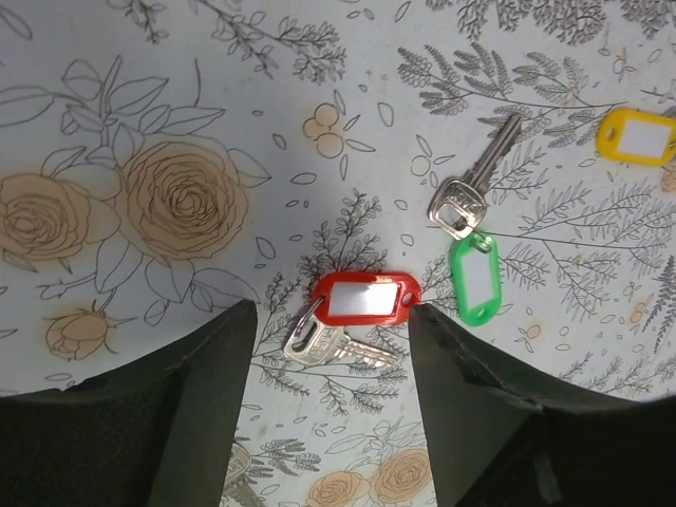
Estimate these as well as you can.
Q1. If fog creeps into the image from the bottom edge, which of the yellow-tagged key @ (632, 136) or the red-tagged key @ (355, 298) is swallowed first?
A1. the red-tagged key

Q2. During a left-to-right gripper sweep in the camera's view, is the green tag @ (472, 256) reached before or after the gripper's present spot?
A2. after

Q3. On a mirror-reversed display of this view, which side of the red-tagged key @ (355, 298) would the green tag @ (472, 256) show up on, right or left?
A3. left

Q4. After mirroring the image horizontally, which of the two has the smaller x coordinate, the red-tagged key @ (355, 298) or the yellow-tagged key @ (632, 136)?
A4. the yellow-tagged key

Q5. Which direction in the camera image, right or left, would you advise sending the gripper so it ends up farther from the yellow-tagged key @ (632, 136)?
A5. left

